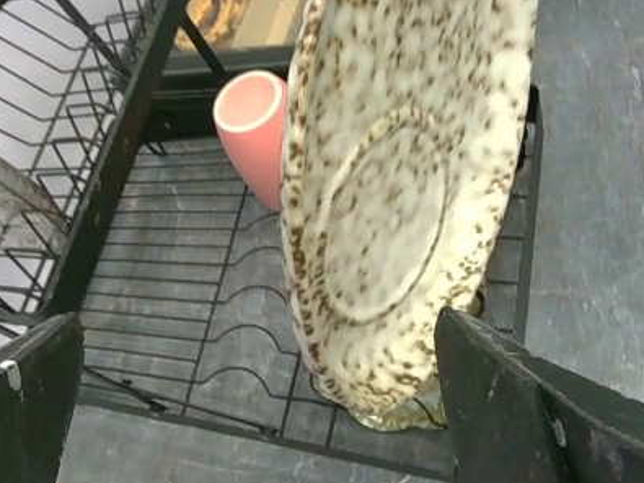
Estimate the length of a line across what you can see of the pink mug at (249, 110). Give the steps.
Physical size ≈ 8.7 cm
Endpoints: (245, 181), (252, 70)
Apparent size = √((252 − 245)² + (181 − 70)²) = 111 px
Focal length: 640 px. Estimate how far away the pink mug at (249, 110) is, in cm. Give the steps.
Distance from the camera = focal length × physical size ÷ apparent size = 640 × 8.7 ÷ 111 = 50.2 cm
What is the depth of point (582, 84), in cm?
51.7
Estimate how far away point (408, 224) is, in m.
0.202
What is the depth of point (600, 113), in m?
0.500
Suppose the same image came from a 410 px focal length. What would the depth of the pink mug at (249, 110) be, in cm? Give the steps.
Distance from the camera = focal length × physical size ÷ apparent size = 410 × 8.7 ÷ 111 = 32.1 cm
